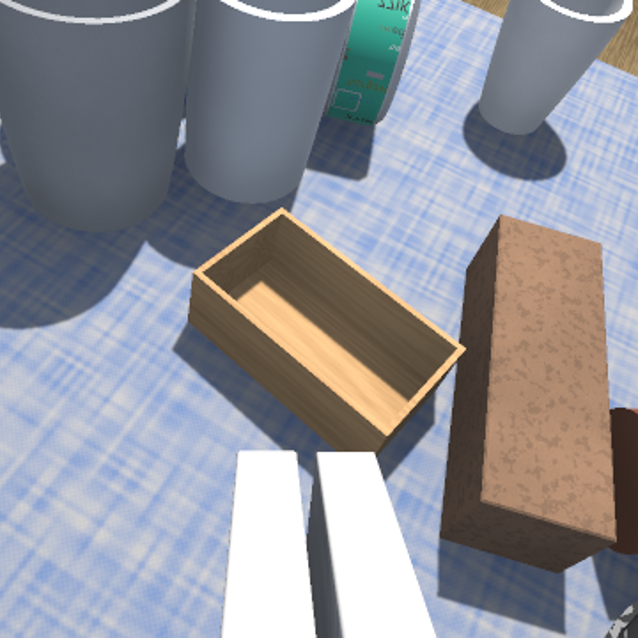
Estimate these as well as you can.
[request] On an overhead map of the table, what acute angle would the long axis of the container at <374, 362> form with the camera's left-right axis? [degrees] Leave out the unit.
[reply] 40
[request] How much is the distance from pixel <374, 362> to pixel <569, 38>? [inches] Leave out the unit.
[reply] 7.8
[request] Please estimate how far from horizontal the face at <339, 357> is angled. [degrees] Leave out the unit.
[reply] 0
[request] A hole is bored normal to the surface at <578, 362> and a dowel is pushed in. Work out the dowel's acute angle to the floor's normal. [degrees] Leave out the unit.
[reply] 0
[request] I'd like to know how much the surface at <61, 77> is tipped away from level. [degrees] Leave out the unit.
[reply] 88
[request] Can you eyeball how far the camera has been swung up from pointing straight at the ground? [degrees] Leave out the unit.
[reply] 37
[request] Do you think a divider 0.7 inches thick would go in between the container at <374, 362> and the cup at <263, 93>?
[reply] Yes
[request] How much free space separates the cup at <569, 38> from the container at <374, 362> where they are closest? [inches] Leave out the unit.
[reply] 6.7
